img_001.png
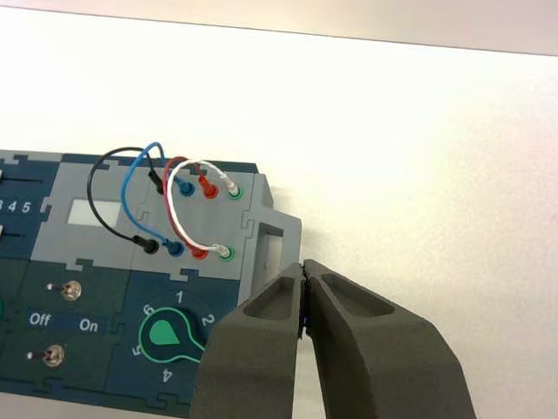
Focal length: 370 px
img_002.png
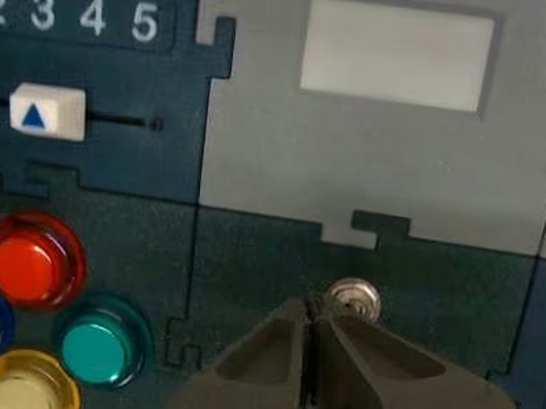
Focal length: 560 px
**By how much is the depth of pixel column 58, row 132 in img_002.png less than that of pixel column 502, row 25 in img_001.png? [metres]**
0.261m

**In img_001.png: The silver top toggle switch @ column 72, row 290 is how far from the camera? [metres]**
0.329m

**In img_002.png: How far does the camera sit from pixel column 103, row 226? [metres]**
0.177m

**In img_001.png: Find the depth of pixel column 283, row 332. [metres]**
0.081m

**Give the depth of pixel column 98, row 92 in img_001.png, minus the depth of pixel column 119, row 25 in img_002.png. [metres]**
0.299m

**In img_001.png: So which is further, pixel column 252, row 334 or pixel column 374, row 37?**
Pixel column 374, row 37

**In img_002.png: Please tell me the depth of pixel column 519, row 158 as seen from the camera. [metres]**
0.157m

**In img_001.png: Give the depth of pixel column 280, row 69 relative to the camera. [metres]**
0.441m

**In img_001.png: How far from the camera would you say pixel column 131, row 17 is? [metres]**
0.492m

